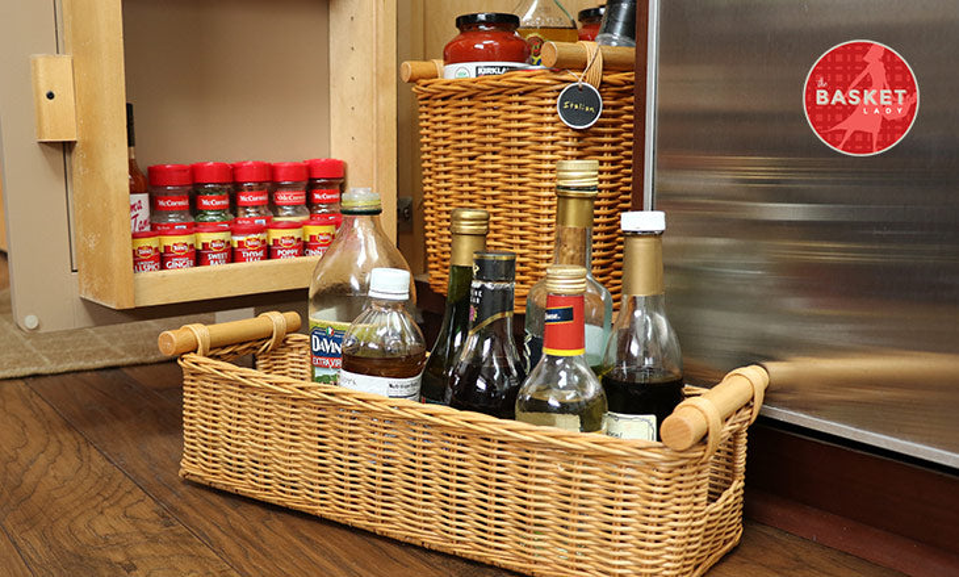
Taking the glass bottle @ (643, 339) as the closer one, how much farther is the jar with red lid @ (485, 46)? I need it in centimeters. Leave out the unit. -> 21
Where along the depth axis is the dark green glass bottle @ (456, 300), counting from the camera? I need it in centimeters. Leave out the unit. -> 131
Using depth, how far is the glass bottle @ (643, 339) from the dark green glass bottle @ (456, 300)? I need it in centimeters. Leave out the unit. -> 17
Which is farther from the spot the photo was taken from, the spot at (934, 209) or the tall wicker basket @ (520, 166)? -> tall wicker basket @ (520, 166)
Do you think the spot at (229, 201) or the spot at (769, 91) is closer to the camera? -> spot at (769, 91)
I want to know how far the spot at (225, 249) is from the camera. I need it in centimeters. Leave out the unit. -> 156
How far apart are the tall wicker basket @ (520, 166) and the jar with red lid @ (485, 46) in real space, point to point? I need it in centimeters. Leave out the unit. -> 13
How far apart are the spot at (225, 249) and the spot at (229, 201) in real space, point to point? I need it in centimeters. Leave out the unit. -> 7
